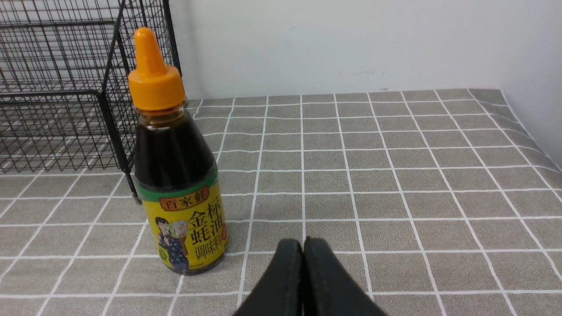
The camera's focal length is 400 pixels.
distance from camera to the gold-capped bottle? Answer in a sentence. Looking through the camera, the gold-capped bottle is about 267 millimetres away.
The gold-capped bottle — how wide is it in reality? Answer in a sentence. The width across the gold-capped bottle works out to 47 millimetres.
